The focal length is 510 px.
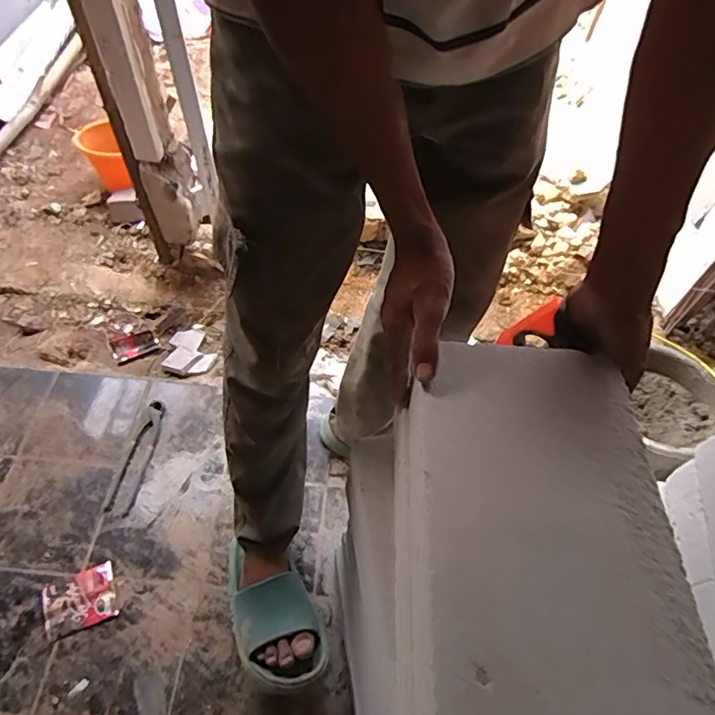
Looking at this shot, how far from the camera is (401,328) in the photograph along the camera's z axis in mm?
455

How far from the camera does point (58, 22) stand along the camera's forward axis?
7.337 feet

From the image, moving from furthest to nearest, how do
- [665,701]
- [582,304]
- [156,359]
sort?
[156,359], [582,304], [665,701]

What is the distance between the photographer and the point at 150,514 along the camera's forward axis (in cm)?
93.9

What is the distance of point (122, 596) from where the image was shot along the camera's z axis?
0.856 m

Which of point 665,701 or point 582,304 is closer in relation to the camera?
point 665,701

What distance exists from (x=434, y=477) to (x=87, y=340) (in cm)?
115.9

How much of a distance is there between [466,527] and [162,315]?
116.8 cm

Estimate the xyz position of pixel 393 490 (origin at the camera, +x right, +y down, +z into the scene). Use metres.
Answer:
(0.038, 0.139, 0.535)

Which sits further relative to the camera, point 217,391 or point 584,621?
point 217,391

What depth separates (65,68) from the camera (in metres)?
2.006

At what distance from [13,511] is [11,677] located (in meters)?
0.274

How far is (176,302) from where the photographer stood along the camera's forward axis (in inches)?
55.31

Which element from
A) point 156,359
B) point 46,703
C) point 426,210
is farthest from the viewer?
point 156,359

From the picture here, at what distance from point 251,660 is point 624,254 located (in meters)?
0.698

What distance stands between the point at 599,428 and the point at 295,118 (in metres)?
0.354

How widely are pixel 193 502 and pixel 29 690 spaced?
0.352 metres

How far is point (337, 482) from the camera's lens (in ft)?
3.301

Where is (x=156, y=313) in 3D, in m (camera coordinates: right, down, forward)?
(-0.540, -0.120, 1.376)

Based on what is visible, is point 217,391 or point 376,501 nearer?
point 376,501

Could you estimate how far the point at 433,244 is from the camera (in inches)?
17.03

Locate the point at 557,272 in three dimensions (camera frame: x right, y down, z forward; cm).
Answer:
(58.8, -24.9, 150.6)

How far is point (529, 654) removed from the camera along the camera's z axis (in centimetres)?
33.1
